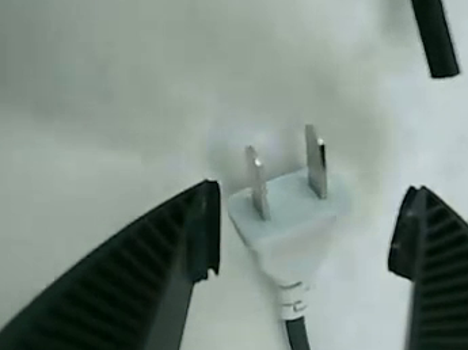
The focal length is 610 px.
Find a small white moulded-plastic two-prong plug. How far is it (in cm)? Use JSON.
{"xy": [284, 216], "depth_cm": 13.0}
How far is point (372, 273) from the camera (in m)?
0.148
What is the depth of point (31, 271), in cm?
14.7
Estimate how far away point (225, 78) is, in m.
0.120
